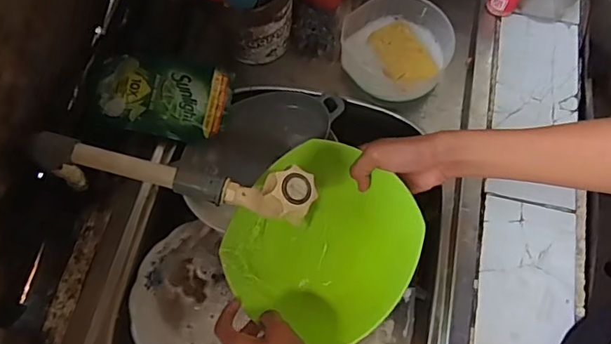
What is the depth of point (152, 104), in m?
0.652
